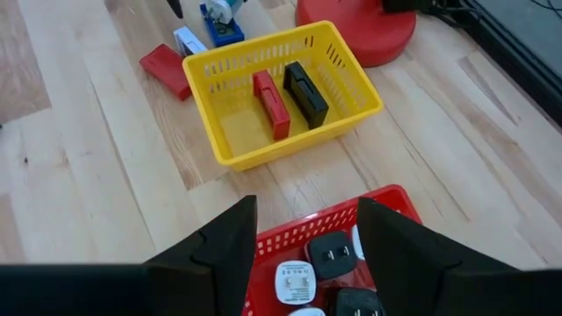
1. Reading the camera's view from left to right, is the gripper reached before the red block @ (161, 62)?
no
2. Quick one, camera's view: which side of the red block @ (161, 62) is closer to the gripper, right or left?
right
